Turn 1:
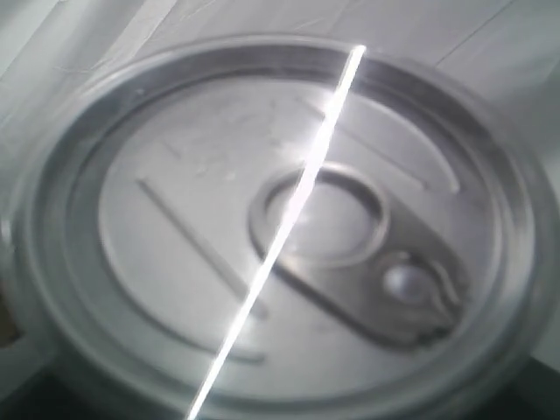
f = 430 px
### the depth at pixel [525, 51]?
approx. 18.5 inches

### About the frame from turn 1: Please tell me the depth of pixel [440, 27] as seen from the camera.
approx. 20.4 inches

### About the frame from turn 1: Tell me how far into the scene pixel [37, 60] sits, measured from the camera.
approx. 31.3 inches

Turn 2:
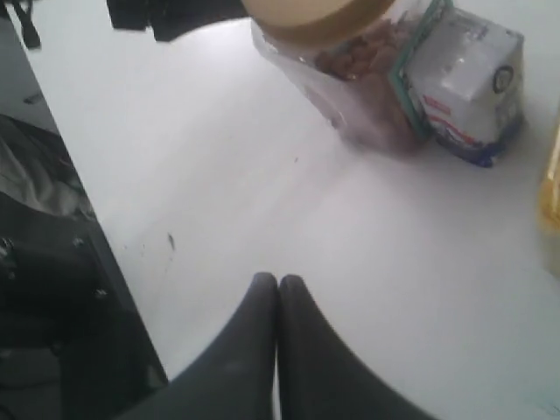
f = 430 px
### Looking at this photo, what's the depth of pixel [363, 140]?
approx. 14.0 inches

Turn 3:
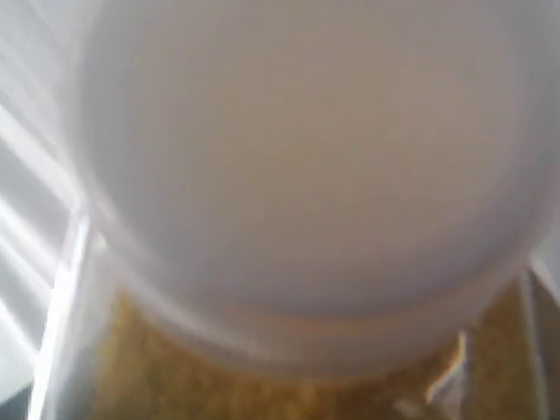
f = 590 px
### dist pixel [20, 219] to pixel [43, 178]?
approx. 4.3 inches

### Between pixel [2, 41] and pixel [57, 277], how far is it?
approx. 15.6 inches

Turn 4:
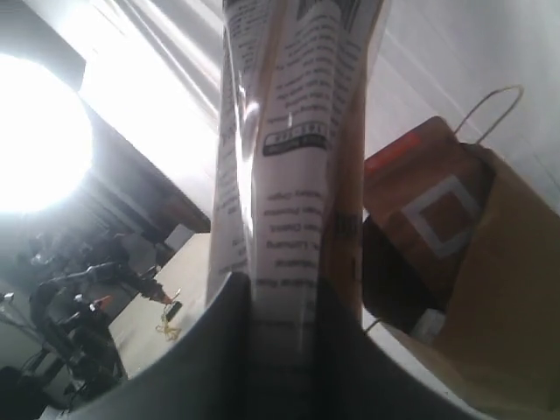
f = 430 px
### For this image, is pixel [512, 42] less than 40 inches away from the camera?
yes

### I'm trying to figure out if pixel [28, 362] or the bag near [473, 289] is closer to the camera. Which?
the bag near [473, 289]

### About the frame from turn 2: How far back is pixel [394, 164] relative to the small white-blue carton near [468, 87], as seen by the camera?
approx. 4.6 inches

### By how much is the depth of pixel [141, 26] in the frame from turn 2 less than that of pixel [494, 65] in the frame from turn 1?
7.9 inches

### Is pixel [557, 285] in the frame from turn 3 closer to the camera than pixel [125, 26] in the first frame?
yes

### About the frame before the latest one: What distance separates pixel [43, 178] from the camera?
approx. 34.9 inches

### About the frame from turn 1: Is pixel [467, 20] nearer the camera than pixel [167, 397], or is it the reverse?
pixel [167, 397]

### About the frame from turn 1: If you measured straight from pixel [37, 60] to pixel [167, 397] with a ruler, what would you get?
approx. 34.9 inches

